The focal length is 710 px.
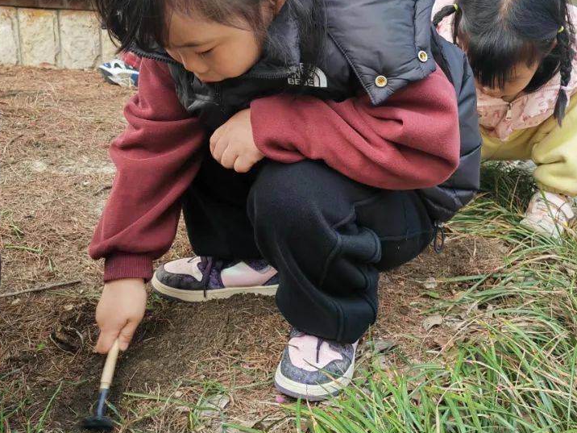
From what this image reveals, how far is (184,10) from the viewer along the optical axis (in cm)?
118

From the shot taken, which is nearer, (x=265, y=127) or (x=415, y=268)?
(x=265, y=127)

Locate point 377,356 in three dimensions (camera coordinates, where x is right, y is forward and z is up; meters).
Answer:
(0.21, 1.64, -0.32)

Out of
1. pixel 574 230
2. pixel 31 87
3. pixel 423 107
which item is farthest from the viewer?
pixel 31 87

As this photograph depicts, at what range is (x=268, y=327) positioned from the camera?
1765 mm

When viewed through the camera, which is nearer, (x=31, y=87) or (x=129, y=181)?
(x=129, y=181)

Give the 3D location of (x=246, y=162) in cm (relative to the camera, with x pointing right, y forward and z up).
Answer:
(-9, 147, 11)

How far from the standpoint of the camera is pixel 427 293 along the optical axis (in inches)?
78.1

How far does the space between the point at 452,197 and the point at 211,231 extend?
0.63m

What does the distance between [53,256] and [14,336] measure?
16.6 inches

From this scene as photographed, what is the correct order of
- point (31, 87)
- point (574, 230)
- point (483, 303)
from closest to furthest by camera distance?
1. point (483, 303)
2. point (574, 230)
3. point (31, 87)

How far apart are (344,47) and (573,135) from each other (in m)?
1.47

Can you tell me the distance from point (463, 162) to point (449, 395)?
561 mm

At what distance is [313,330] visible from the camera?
155 centimetres

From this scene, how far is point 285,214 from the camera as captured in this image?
1.43 metres

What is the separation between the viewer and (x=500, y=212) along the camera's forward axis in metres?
2.50

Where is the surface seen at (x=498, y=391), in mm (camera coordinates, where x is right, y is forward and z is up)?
(437, 1477, -364)

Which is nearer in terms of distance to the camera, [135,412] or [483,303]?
[135,412]

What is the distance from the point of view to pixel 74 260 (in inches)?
82.7

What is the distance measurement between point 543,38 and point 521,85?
173 mm

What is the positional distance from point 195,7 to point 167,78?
45 centimetres

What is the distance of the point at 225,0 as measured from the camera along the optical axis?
119 cm

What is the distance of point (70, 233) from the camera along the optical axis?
2.26 metres
